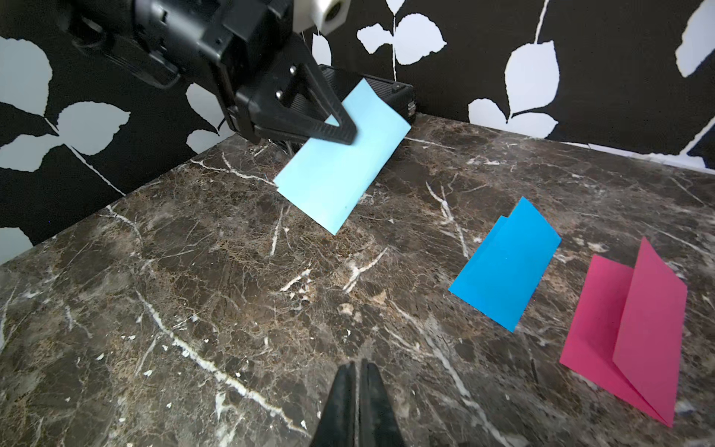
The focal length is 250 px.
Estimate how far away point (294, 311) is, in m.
0.26
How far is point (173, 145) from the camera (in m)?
0.55
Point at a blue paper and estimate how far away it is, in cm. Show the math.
Pixel: (324, 180)
Edge pixels: (302, 210), (386, 104)
Size in pixels = √((386 − 302)² + (210 − 104)²) = 135 px
Physical size ≈ 11.1 cm
Depth = focal length × physical size / size in pixels = 250 × 11.1 / 135 = 20.6 cm
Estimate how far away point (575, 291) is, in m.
0.23
